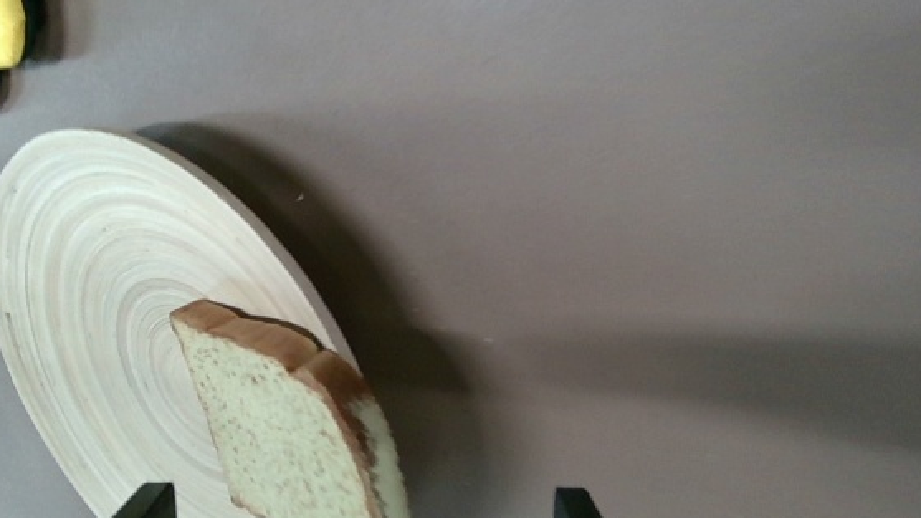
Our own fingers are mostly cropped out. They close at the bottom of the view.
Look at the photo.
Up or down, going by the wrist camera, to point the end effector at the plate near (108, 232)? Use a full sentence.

In my own camera frame, to point at the plate near (108, 232) I have to go up.

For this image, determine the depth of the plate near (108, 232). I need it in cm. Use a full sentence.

The distance from the camera to the plate near (108, 232) comes out to 33.3cm.

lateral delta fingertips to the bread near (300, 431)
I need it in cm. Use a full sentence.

The left/right gap between the gripper fingers and the bread near (300, 431) measures 3.3cm left.

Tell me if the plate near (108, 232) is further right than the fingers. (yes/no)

No

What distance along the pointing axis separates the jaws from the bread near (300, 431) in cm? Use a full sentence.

The forward distance from the fingertips along the approach axis to the bread near (300, 431) is 8.8cm.

